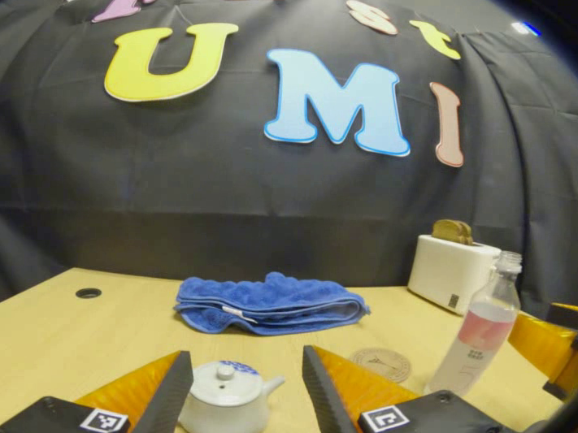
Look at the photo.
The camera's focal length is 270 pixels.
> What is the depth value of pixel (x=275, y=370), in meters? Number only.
0.271
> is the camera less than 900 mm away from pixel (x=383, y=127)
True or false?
true
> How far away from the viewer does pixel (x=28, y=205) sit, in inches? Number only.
16.9
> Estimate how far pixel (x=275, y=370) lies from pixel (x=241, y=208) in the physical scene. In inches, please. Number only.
15.3
